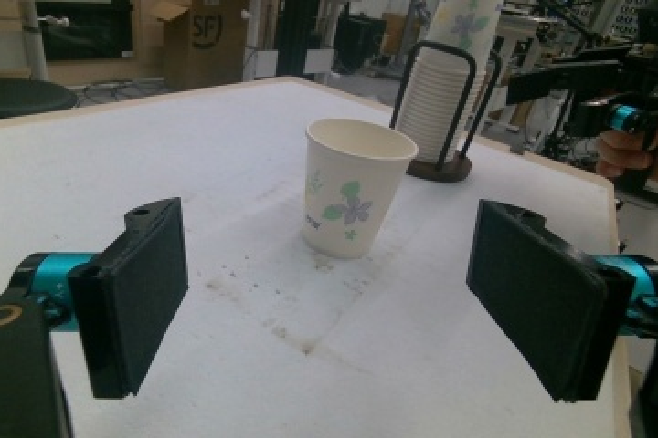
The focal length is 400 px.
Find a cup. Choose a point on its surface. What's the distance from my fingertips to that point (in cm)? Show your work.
Where the fingertips would meet: at (326, 245), depth ~ 11.4 cm
Cup: at (337, 223), depth ~ 26.5 cm
Ahead = object depth - fingertip depth = 26.5 - 11.4 = 15.1 cm
Right of the fingertips ~ 2.0 cm
Down from the fingertips ~ -0.4 cm
Straight-line distance = sqrt(ahead**2 + right**2 + down**2) = sqrt(15.1**2 + 2.0**2 + (-0.4)**2) = 15.2 cm
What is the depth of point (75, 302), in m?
0.066
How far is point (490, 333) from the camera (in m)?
0.240
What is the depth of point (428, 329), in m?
0.235
